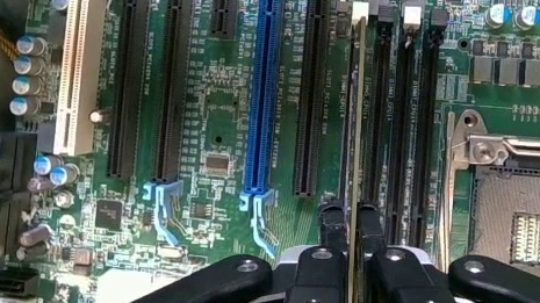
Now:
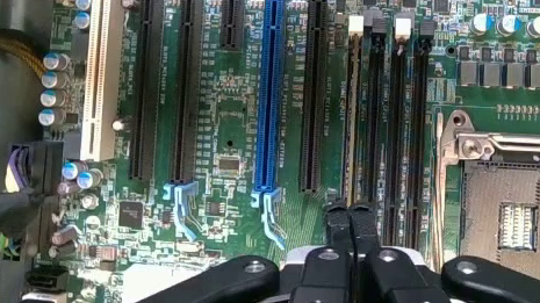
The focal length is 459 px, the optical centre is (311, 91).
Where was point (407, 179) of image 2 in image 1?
[411, 184]
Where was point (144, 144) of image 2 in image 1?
[124, 138]
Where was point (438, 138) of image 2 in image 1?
[447, 140]
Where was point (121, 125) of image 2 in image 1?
[99, 117]
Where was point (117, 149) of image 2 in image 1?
[96, 142]
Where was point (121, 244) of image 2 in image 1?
[97, 246]
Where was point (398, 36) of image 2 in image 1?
[407, 26]
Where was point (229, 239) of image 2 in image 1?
[215, 245]
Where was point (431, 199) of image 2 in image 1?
[438, 206]
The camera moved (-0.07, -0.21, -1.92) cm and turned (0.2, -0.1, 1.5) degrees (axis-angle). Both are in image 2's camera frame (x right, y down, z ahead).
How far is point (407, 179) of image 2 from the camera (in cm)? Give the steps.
Match in image 1: (411, 184)
Lens distortion: small
Without the rotation = (411, 184) rotated by (-0.2, 0.1, -1.5) degrees = (414, 183)
Shift in x = 414 − 407 = 7 px, too small to triangulate
Depth by eye ≈ 20.9 cm
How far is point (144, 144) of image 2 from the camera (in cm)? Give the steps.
Match in image 1: (124, 138)
Lens distortion: small
Without the rotation = (124, 138) rotated by (-0.2, 0.1, -1.5) degrees = (126, 144)
Shift in x = 126 − 144 = -18 px
Pixels from centre = 126 − 311 = -185 px
Depth = (focal length × move right − pixels from centre × move ahead) ÷ shift = (459 × (-0.07) − (-185) × (-1.92)) ÷ (-18) = (-32.13 − 355.2) ÷ (-18) = -387.33 ÷ (-18) = 21.5 cm
